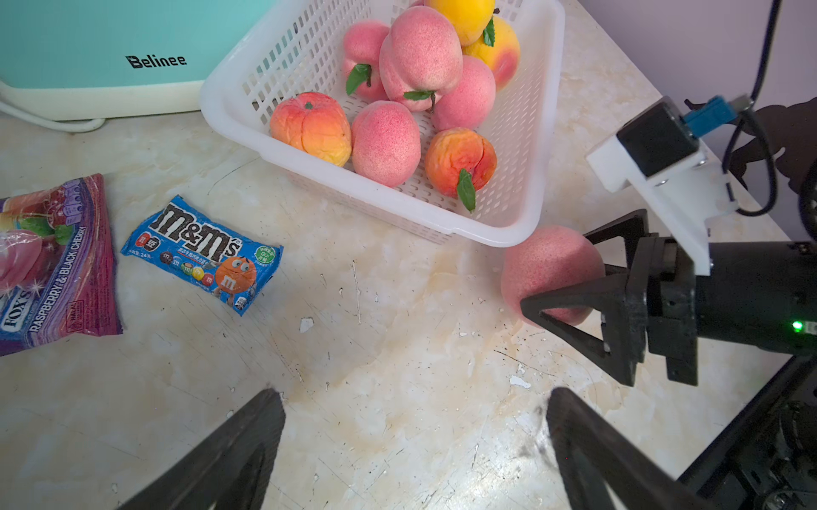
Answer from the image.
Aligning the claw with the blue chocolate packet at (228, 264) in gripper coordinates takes 15.4 centimetres left and 3.4 centimetres down.
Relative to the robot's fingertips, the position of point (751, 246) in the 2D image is higher.
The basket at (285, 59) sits 28.7 centimetres from the gripper's fingertips.
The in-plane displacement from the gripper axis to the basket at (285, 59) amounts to 11.3 centimetres left and 11.2 centimetres up.
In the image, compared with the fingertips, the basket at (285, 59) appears higher.
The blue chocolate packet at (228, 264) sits 21.5 centimetres from the gripper's fingertips.
